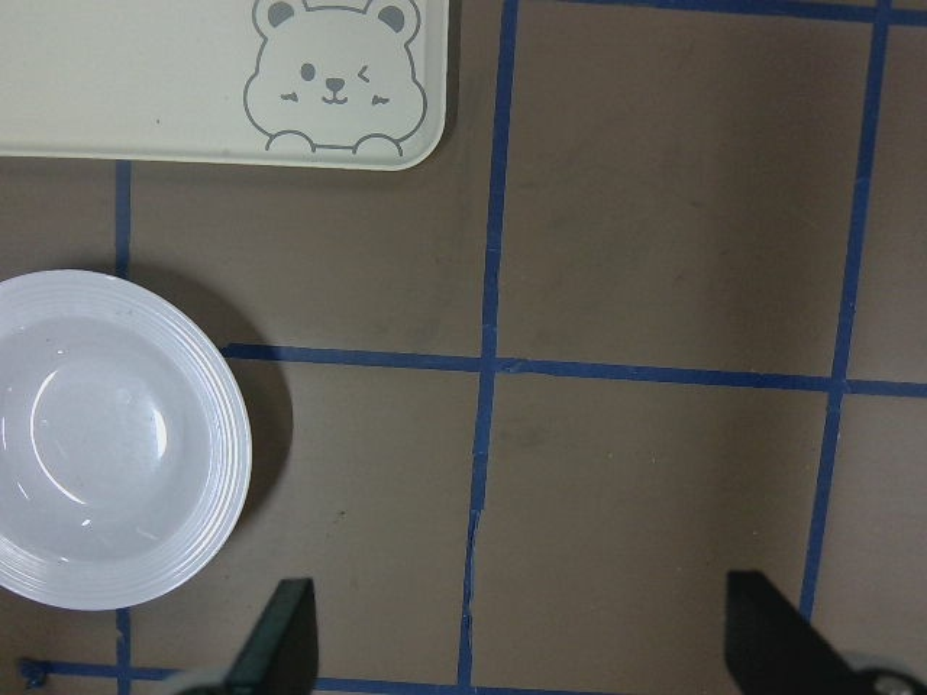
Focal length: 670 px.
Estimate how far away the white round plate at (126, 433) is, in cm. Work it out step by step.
Real size ~ 21.5 cm
Edges: (125, 281), (125, 605)
Apparent size = 605 - 281 = 324 px
Distance = focal length * real size / apparent size = 670 * 21.5 / 324 = 44.5 cm
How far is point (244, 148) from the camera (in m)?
0.43
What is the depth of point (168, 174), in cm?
43.3
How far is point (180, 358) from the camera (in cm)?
41.9
